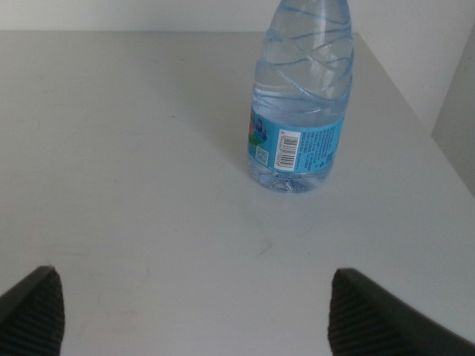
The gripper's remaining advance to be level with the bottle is 19.3 centimeters.
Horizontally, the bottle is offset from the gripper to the right.
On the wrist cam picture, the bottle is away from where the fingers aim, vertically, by 2.4 centimeters up.
